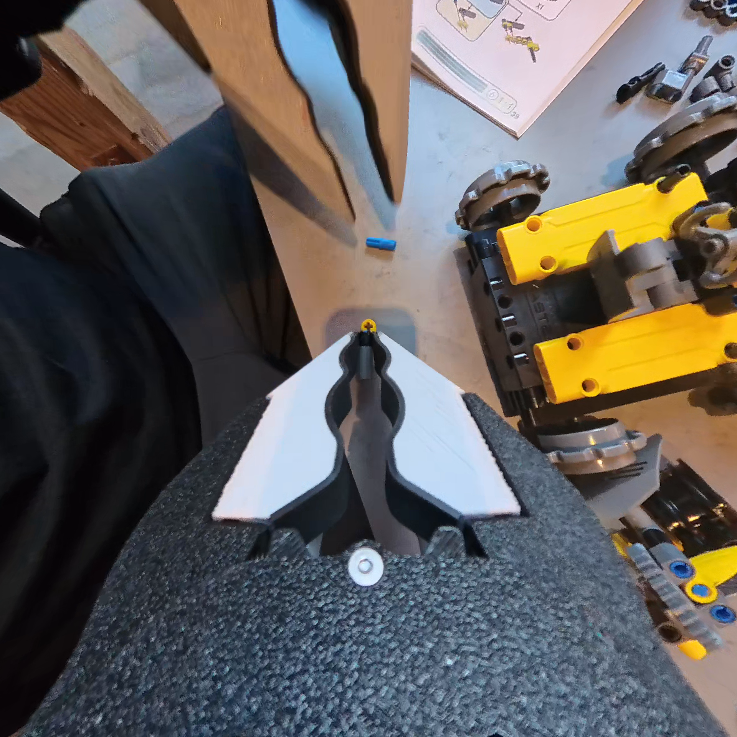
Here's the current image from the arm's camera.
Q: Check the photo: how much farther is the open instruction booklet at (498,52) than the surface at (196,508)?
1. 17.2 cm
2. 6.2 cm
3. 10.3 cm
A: 3. 10.3 cm
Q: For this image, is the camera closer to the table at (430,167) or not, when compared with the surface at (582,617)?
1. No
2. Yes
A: 1. No
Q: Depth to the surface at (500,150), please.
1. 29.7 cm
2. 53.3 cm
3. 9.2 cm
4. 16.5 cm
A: 4. 16.5 cm
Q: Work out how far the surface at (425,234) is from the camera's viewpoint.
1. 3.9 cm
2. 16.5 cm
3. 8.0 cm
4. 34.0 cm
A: 2. 16.5 cm
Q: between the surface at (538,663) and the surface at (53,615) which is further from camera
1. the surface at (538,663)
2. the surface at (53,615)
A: 2. the surface at (53,615)
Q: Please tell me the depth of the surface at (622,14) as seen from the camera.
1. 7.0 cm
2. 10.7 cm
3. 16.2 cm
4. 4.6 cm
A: 3. 16.2 cm
